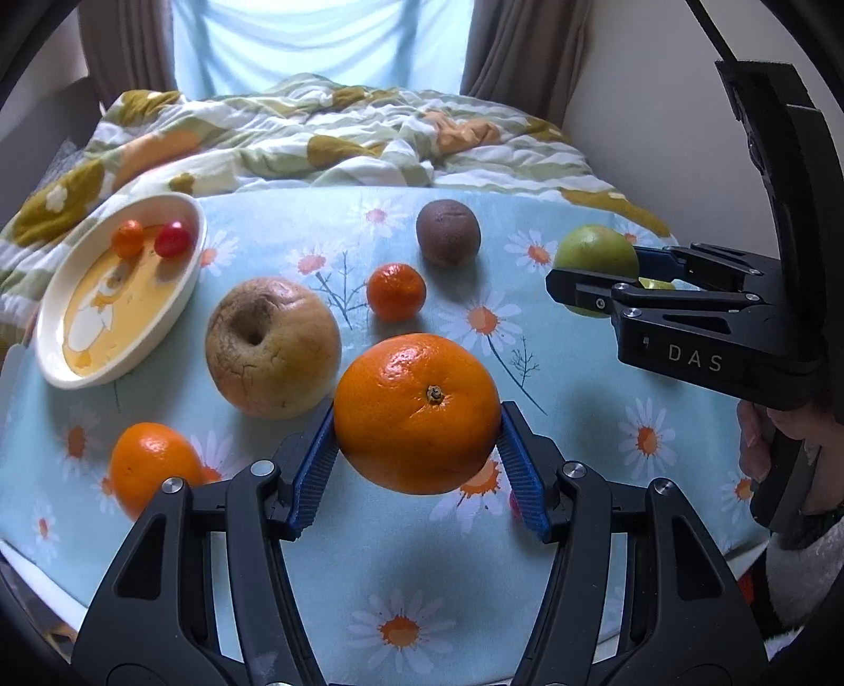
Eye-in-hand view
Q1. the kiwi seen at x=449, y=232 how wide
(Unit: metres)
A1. around 0.048 m

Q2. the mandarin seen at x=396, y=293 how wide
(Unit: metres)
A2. around 0.037 m

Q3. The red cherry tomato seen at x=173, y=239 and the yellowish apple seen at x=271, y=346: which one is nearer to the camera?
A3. the yellowish apple

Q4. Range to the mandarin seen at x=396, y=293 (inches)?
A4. around 7.6 in

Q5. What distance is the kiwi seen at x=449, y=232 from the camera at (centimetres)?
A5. around 22.5 cm

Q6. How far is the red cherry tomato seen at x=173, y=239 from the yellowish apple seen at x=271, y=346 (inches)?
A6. around 6.7 in

